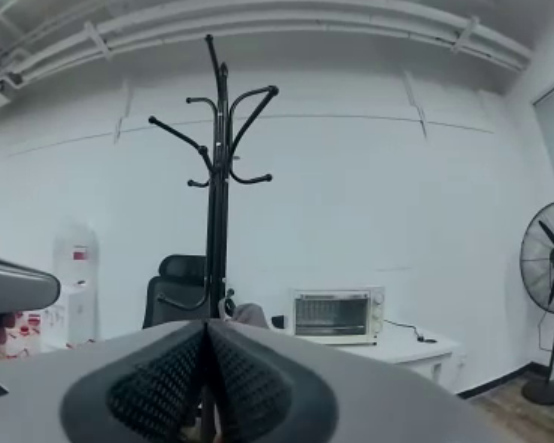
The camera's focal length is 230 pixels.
Q: What's the distance to the stand at x=212, y=197 from the camera position?
A: About 55 centimeters from the camera.
Q: Give the depth of the surface at x=284, y=171 relative to the camera.
A: Close to 160 centimeters.
Q: How much distance separates the camera from the surface at x=380, y=99?
A: 175 centimeters from the camera.
Q: the surface at x=68, y=72 or the surface at x=183, y=9 nearer to camera
A: It's the surface at x=183, y=9.
Q: What is the distance between the camera and the surface at x=194, y=245?
A: 149 centimeters.
Q: Find the depth of the surface at x=266, y=239.
A: Estimated at 153 centimeters.
